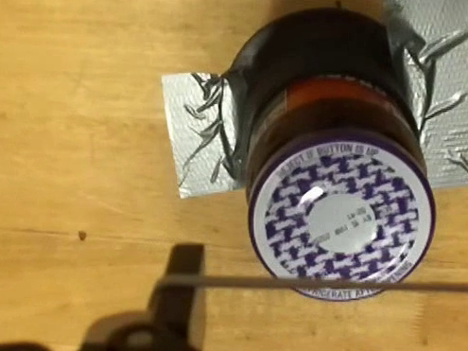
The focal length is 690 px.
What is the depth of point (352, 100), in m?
0.250
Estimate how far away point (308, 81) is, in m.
0.276
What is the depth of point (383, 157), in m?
0.223
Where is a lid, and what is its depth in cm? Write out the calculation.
Position in the image: (339, 191)
Edges: (250, 206), (433, 206)
Span in pixels = 433 - 250 = 183 px
Actual span ≈ 6.2 cm
Distance from the camera = focal length × actual span / span in pixels = 690 × 6.2 / 183 = 23.4 cm
